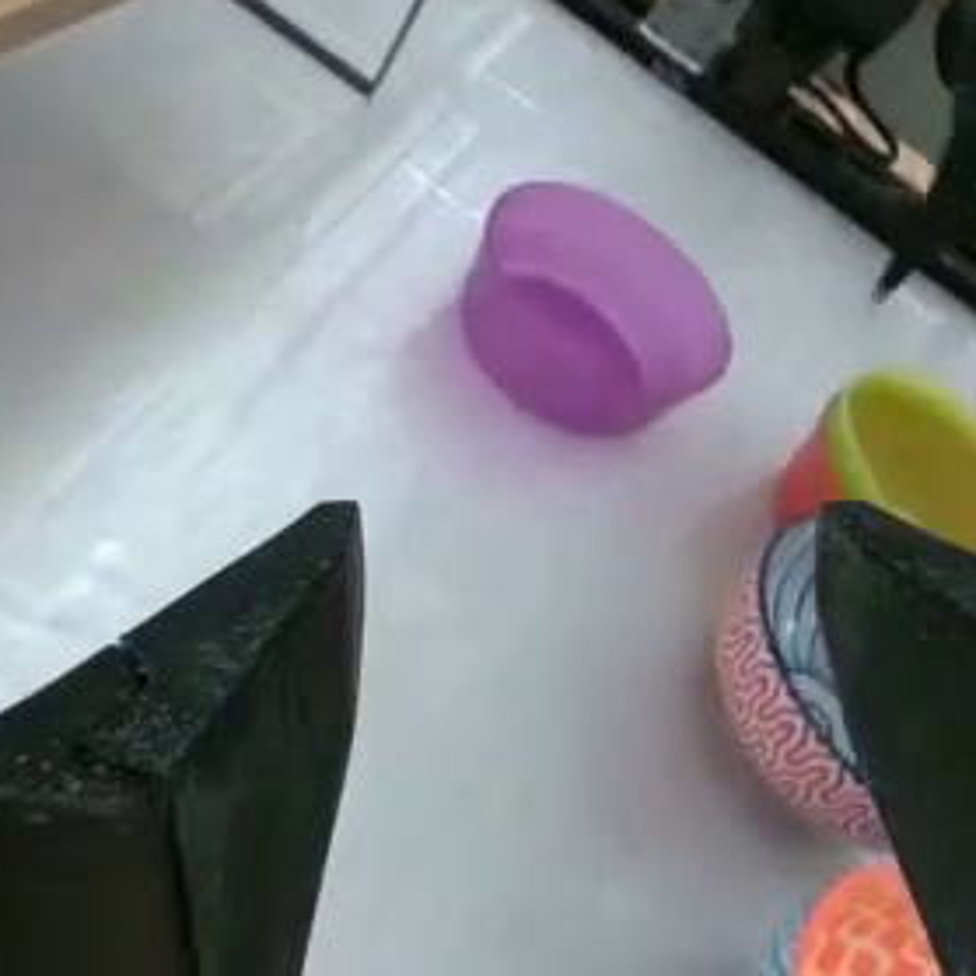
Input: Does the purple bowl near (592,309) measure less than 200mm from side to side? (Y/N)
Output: Y
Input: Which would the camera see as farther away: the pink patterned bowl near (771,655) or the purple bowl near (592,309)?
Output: The more distant is the purple bowl.
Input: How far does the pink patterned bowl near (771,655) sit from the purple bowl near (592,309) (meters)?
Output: About 0.165m.
